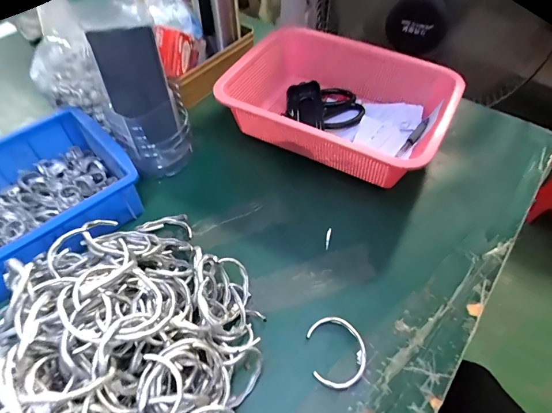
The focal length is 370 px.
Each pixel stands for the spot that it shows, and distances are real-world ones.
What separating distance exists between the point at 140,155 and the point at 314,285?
281 millimetres

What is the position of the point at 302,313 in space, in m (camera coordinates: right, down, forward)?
(0.028, 0.113, 0.395)

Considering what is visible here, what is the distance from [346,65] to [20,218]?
0.49m

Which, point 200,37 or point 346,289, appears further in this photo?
point 200,37

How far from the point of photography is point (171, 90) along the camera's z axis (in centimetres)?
47.0

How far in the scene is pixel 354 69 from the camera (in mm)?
582

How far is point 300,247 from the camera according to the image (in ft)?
1.45

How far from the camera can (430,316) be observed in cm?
39.5

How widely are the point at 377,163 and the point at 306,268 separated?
146mm

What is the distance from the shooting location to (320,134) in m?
0.44

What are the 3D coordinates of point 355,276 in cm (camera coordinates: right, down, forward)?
(9.1, 8.0, 42.4)

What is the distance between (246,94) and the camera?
55.0 cm

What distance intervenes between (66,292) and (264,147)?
323 mm

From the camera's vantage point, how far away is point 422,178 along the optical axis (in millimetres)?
499

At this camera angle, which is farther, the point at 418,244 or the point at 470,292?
the point at 418,244

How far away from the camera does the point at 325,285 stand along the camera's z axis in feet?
1.36

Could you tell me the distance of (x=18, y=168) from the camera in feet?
1.61

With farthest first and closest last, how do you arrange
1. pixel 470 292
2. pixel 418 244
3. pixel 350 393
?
pixel 418 244 > pixel 470 292 > pixel 350 393

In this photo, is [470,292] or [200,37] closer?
[470,292]

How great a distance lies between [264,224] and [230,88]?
0.20 m

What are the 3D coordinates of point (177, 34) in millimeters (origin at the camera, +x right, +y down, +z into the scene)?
(-138, -240, 519)

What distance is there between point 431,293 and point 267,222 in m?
0.20

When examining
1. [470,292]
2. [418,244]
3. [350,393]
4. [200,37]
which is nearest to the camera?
[350,393]
